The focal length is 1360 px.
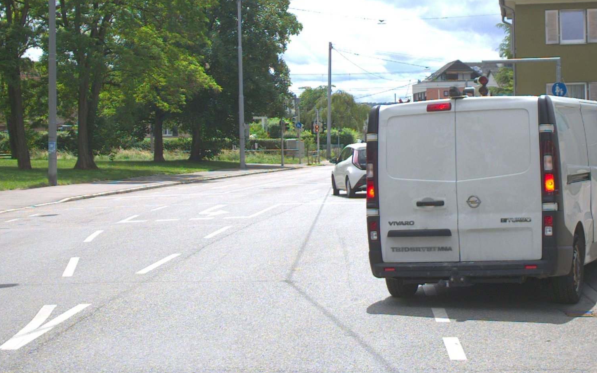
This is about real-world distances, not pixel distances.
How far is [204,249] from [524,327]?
8.79 meters

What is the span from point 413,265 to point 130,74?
56738 mm

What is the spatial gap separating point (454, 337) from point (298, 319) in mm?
1649

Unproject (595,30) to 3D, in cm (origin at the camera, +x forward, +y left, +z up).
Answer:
(5128, -1115, 582)

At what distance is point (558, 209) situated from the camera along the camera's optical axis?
11966mm

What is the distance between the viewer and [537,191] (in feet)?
39.4

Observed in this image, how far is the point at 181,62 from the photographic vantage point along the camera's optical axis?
63.3 m

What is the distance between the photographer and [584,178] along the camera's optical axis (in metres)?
12.6

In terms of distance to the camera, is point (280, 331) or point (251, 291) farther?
point (251, 291)

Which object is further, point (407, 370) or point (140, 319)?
point (140, 319)

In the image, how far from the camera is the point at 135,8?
2469 inches

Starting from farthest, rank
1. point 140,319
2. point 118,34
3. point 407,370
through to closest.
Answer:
point 118,34, point 140,319, point 407,370

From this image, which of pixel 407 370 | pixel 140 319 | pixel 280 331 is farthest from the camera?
pixel 140 319

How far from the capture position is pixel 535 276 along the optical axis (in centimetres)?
1191

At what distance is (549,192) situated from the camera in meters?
12.0

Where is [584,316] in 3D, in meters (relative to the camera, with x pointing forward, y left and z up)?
(12.20, -2.55, -1.15)

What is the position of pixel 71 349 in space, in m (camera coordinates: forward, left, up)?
(10.18, 1.70, -1.20)

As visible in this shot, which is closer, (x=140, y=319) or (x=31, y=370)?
(x=31, y=370)

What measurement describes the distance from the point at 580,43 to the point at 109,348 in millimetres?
43341

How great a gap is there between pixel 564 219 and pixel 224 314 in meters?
3.10

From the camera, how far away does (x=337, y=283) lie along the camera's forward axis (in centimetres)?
1477

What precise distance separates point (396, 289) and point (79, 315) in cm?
301

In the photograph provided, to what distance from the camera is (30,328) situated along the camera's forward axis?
37.2ft
